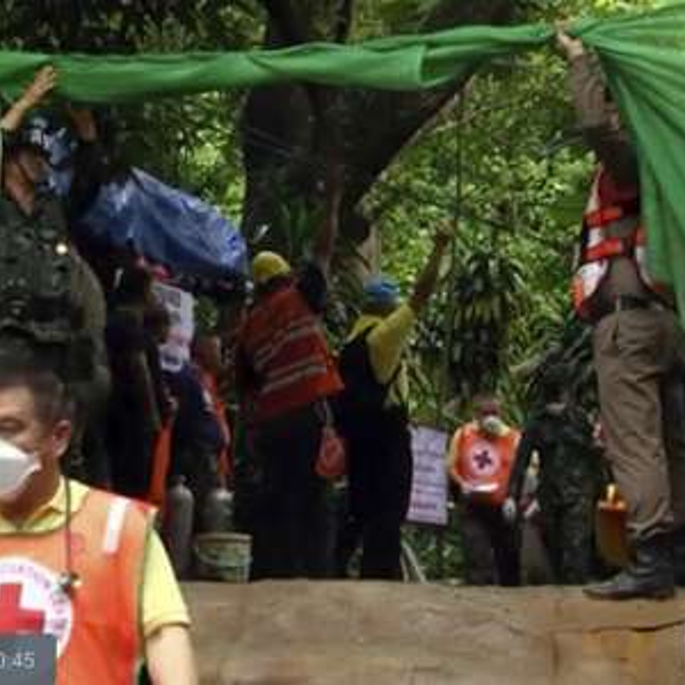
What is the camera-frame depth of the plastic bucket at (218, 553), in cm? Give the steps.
Edges: (192, 557), (251, 558)
Real span across the line of sight: about 26.3 cm
Span in pixels = sqrt((251 - 192)^2 + (558 - 557)^2) = 59 px
Focal length: about 2330 px
Distance = focal length * real span / span in pixels = 2330 * 26.3 / 59 = 1038.6 cm
